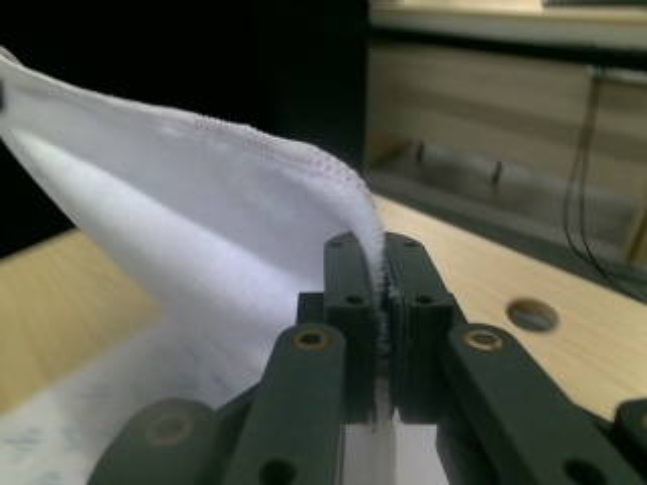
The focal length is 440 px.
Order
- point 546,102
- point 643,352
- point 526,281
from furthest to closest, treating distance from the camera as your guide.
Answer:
point 546,102, point 526,281, point 643,352

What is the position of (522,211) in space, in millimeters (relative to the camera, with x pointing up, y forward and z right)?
(125, 1735, 794)

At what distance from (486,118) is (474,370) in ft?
5.38

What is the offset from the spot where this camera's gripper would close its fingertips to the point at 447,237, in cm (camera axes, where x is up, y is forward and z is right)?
(1.3, 43.8, 14.6)

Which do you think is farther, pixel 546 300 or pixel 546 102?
pixel 546 102

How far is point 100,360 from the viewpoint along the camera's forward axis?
438 millimetres

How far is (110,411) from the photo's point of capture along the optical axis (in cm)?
38.9

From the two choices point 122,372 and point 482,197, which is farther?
point 482,197

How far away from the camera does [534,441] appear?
4.8 centimetres

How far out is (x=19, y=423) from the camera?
1.267ft

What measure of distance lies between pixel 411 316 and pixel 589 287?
46.6cm

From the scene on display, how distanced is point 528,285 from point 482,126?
1.24m

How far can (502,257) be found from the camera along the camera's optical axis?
50.9 centimetres

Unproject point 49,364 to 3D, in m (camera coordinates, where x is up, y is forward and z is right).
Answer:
(-0.122, 0.439, -0.273)

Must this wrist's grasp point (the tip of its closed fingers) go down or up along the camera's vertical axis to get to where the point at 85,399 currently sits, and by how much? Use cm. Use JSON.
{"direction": "down", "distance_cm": 13.6}

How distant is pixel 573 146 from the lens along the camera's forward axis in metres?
1.38

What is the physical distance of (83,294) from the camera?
52.4 centimetres

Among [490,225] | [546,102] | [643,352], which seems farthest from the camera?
[490,225]

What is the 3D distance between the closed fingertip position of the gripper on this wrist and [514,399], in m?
0.06

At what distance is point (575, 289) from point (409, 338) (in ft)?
1.50

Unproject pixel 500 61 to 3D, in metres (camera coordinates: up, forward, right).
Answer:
(0.589, 1.413, 0.576)

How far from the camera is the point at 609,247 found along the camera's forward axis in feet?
4.91

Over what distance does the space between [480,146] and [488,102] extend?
16.5 centimetres

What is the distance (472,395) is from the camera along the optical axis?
5.9 centimetres

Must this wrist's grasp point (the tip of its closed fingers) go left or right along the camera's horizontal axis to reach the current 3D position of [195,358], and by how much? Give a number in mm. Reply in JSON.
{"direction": "left", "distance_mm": 135}

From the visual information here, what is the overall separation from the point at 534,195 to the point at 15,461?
1.89 m
